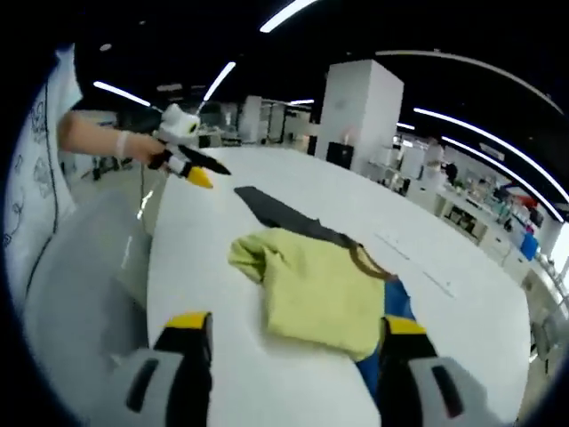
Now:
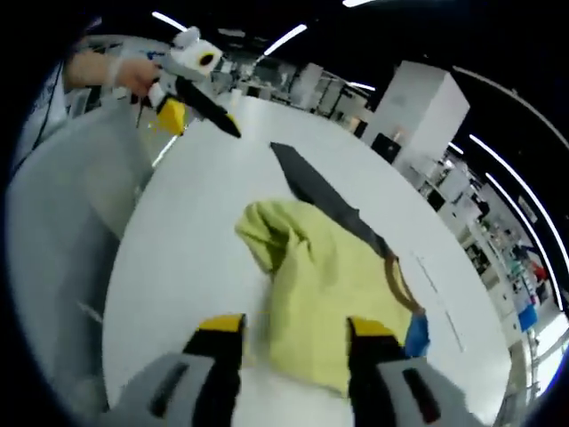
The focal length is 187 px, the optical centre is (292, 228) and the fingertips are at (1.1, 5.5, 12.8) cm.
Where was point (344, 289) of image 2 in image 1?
[319, 279]
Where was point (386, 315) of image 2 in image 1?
[362, 289]
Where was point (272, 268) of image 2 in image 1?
[261, 279]
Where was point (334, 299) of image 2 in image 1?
[313, 287]
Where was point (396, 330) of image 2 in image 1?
[373, 296]
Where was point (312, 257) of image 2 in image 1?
[286, 263]
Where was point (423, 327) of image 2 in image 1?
[400, 289]
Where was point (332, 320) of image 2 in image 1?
[316, 301]
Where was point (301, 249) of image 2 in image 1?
[276, 260]
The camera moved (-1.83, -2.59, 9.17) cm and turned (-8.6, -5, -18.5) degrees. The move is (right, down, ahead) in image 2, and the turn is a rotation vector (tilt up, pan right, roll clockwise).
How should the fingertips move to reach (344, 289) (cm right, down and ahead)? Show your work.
In image 1: (319, 279)
Lens distortion: too large to triangulate
Depth: about 19.7 cm
Right of the camera: about 5.8 cm
Down from the camera: about 6.8 cm
Offset = (right, down, depth) - fingertips = (5.8, 6.8, 19.7) - (1.1, 5.5, 12.8) = (4.7, 1.3, 6.9) cm
If I closed now, would that point be between the fingertips? no
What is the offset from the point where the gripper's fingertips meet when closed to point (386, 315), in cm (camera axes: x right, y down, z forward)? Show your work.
In image 1: (362, 289)
Lens distortion: too large to triangulate
Depth: about 21.8 cm
Right of the camera: about 13.1 cm
Down from the camera: about 12.1 cm
Offset = (right, down, depth) - fingertips = (13.1, 12.1, 21.8) - (1.1, 5.5, 12.8) = (12.0, 6.6, 9.0) cm
If I closed now, would that point be between the fingertips? no
